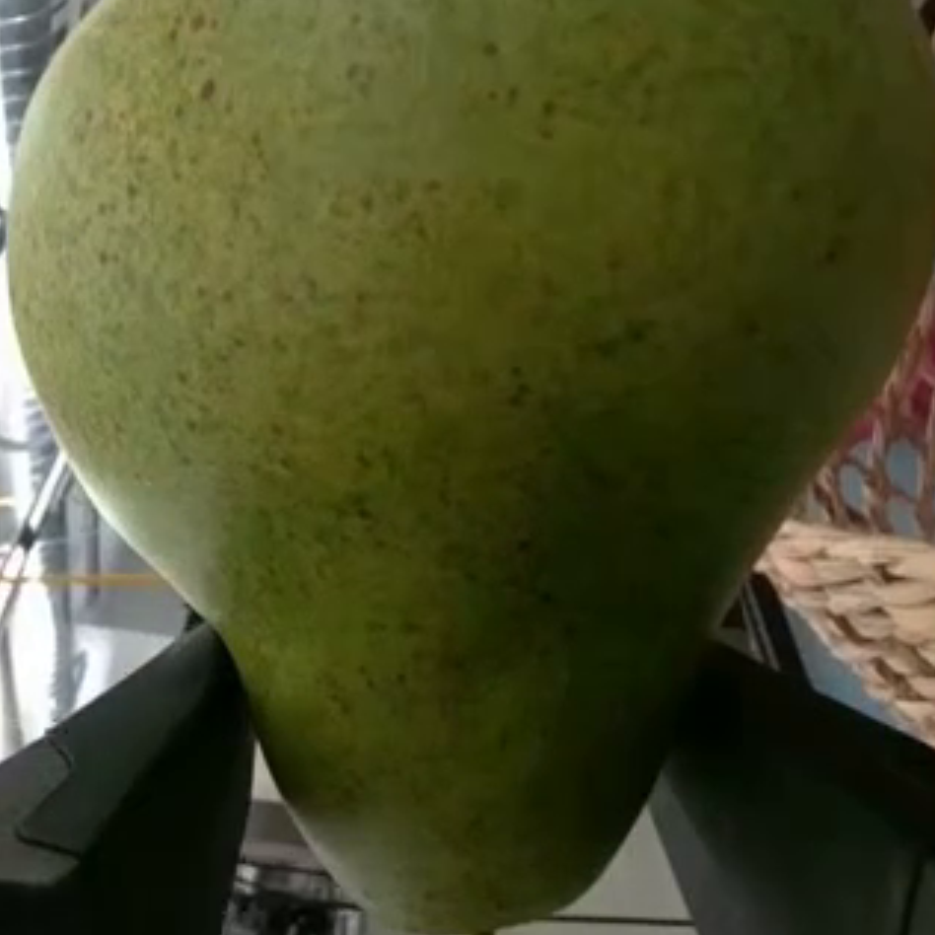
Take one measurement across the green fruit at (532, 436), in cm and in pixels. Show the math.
Actual size ≈ 6.0 cm
Edges: (63, 436), (838, 436)
Size in the image = 838 - 63 = 775 px
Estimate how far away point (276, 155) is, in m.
0.061
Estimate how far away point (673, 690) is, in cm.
8.2
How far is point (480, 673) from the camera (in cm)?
7.6
